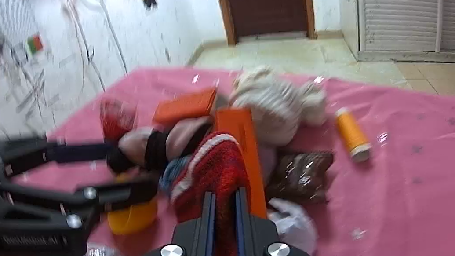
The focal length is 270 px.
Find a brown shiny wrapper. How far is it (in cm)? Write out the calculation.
Location: (304, 176)
Edge pixels: (272, 171), (327, 179)
Apparent span = √((327 − 272)² + (179 − 171)²) = 56 px
Physical span ≈ 4.1 cm
Distance = focal length × physical span ÷ apparent span = 270 × 4.1 ÷ 56 = 19.8 cm
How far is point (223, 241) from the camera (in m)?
0.11
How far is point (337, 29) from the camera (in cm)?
238.1
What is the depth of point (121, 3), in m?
1.45
